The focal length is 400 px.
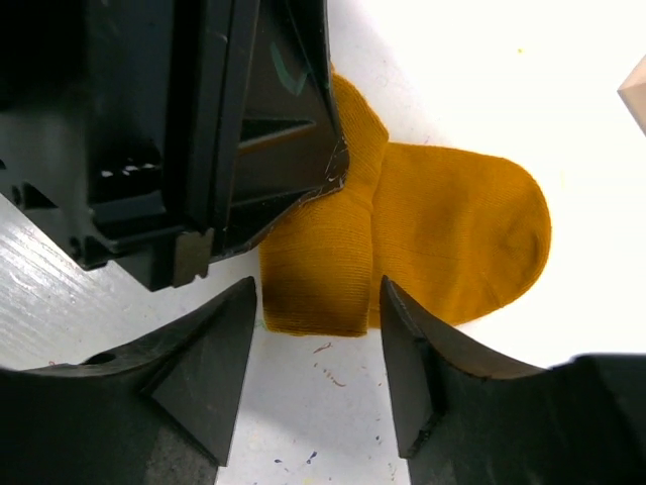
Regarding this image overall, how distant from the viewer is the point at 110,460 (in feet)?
0.194

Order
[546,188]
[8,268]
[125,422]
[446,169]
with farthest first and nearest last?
[546,188], [446,169], [8,268], [125,422]

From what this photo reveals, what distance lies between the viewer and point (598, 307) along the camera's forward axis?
22.7 centimetres

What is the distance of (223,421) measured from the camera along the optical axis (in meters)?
0.109

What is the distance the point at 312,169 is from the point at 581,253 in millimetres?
180

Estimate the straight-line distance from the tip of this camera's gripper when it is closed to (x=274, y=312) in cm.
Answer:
1.9

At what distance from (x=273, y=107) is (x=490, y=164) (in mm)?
117

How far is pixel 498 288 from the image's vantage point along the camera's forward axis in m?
0.183

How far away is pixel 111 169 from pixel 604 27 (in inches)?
10.33

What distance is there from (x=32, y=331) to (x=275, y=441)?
0.107m

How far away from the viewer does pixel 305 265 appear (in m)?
0.146

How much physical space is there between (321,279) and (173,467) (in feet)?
0.264

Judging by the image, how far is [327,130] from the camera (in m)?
0.118

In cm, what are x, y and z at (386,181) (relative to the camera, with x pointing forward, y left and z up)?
(17.4, -2.4, 2.6)

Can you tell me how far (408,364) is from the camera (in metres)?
0.104

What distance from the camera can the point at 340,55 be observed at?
0.173m

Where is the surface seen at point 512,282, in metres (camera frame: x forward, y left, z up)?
(0.180, -0.082, -0.019)

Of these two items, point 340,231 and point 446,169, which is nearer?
point 340,231

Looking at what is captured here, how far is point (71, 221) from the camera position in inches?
2.23

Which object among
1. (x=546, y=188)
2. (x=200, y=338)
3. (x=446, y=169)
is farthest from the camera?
(x=546, y=188)

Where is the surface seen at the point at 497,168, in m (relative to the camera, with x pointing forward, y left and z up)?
(0.174, -0.073, 0.032)

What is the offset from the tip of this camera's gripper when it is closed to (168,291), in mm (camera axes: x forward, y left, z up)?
(10, 61, -2)

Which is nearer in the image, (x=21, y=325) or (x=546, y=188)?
(x=21, y=325)

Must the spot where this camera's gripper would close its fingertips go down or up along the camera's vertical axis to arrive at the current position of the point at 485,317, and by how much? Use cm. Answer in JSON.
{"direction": "down", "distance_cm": 2.2}

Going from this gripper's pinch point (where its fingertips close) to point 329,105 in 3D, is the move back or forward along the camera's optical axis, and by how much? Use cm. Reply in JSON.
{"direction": "back", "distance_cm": 3.7}

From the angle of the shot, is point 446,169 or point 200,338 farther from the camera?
point 446,169
